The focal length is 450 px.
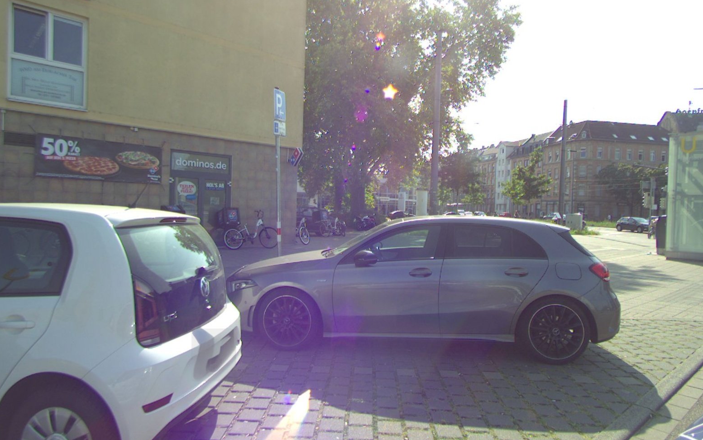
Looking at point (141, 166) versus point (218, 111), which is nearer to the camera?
point (141, 166)

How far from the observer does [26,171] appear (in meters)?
10.3

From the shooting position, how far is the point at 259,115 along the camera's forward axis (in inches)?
569

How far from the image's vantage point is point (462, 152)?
25540 mm

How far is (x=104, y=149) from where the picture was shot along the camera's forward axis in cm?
1140

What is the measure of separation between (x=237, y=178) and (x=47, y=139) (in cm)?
518

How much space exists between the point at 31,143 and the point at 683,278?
15636mm

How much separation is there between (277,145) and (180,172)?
11.5ft

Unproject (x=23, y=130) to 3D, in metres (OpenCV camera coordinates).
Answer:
(-7.69, -2.01, 10.19)

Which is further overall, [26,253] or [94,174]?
[94,174]

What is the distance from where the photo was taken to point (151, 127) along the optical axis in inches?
475

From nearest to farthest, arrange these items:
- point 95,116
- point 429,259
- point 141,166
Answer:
point 429,259 → point 95,116 → point 141,166

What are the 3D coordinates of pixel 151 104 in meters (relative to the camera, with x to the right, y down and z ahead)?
(-5.51, -3.05, 12.08)

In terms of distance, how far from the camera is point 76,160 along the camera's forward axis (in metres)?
11.0

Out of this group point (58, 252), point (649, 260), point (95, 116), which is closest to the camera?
point (58, 252)

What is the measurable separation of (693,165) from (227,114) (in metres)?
15.4

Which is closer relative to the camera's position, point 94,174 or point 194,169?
point 94,174

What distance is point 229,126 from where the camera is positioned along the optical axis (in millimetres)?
13732

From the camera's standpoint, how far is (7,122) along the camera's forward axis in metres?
9.97

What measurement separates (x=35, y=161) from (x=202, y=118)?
4400 millimetres

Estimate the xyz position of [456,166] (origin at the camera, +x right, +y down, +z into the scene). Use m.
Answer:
(5.84, -2.88, 25.37)

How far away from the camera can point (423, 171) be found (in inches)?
1608

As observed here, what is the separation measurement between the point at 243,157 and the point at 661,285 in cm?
1137
